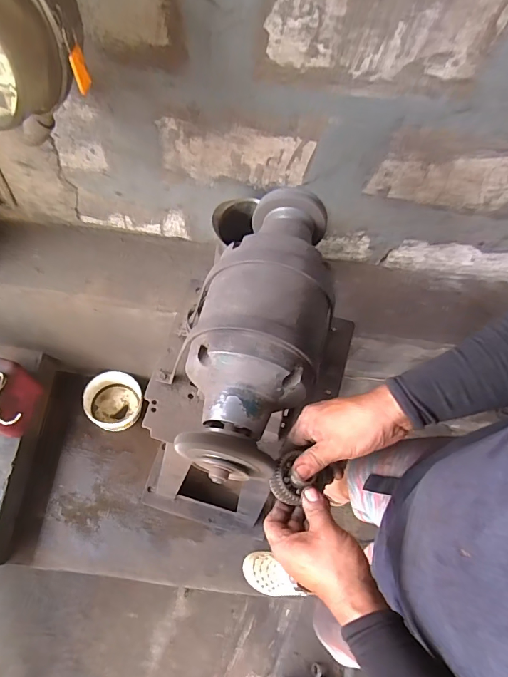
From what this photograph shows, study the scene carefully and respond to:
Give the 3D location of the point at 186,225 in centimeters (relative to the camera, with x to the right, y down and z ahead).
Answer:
(-18.1, -24.9, 106.1)

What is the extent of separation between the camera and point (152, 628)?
5.427ft

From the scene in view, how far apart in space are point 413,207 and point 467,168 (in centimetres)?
10.6

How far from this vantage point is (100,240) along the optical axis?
3.511 ft

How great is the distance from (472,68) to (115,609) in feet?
7.102

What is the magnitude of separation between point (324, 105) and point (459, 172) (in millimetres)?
294

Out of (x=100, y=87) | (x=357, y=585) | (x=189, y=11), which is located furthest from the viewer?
(x=100, y=87)

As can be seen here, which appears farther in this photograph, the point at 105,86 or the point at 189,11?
the point at 105,86

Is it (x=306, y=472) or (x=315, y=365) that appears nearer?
(x=306, y=472)

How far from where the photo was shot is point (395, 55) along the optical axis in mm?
768

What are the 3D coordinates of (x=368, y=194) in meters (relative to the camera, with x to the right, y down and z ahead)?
(0.215, -0.265, 0.979)

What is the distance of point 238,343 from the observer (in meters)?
0.470

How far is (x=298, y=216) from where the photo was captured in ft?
2.085

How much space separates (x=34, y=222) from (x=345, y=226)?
760 mm

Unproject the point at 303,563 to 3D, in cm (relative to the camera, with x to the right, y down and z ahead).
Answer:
(5.1, 24.2, 40.3)

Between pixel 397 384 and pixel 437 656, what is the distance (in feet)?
0.843

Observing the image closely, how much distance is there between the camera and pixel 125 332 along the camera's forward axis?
1.149 m

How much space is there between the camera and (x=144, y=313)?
1.061 metres

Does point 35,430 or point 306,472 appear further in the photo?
point 35,430

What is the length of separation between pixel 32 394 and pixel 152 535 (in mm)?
587

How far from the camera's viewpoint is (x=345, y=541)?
16.07 inches

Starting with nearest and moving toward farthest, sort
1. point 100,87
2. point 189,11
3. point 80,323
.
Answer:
point 189,11
point 100,87
point 80,323

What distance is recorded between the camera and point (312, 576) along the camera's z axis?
0.395 meters
